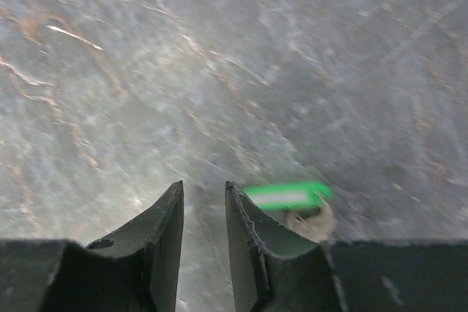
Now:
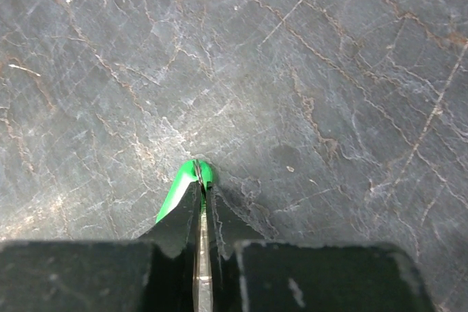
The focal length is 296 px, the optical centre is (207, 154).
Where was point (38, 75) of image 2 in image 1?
[98, 48]
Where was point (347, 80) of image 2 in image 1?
[462, 111]
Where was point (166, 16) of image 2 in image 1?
[280, 4]
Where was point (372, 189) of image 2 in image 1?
[467, 210]
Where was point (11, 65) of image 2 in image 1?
[52, 28]
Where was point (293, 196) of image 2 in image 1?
[396, 211]
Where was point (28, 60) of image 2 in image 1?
[82, 25]
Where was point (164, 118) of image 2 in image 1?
[272, 124]
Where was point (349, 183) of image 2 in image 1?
[447, 203]
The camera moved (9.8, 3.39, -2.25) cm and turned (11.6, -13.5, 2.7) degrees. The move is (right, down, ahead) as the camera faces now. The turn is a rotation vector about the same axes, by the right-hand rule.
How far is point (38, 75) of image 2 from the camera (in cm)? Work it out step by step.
In image 1: (98, 48)
Lens distortion: small
With the camera's turn undone = (98, 48) rotated by (-11.6, 13.5, -2.7) degrees = (172, 119)
Shift in x = 172 − 38 = 134 px
Pixels from centre = 172 − 207 = -35 px
Depth = (focal length × move right − pixels from centre × move ahead) ÷ shift = (296 × 9.8 − (-35) × (-2.25)) ÷ 134 = (2900.8 − 78.75) ÷ 134 = 2822.05 ÷ 134 = 21.1 cm
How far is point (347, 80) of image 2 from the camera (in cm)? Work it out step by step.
In image 1: (462, 111)
Lens distortion: small
With the camera's turn undone = (462, 111) rotated by (-11.6, 13.5, -2.7) degrees = (610, 151)
Shift in x = 610 − 347 = 263 px
Pixels from centre = 610 − 207 = 403 px
Depth = (focal length × move right − pixels from centre × move ahead) ÷ shift = (296 × 9.8 − 403 × (-2.25)) ÷ 263 = (2900.8 − (-906.75)) ÷ 263 = 3807.55 ÷ 263 = 14.5 cm
